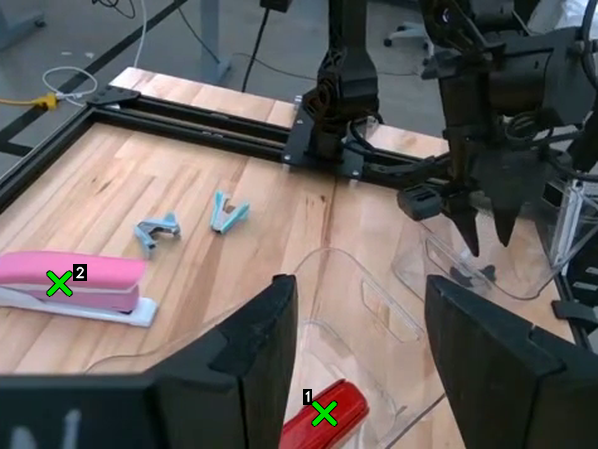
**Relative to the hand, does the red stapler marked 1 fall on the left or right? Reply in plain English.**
Compared with the jaws, the red stapler marked 1 is off to the left.

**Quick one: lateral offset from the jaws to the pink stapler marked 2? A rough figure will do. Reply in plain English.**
The left/right displacement of the pink stapler marked 2 relative to the tool tip is 0.26 m left.

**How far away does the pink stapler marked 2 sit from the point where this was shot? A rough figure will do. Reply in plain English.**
From the viewpoint of this photo, the pink stapler marked 2 is 0.37 m away.

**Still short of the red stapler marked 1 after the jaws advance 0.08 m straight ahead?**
Yes.

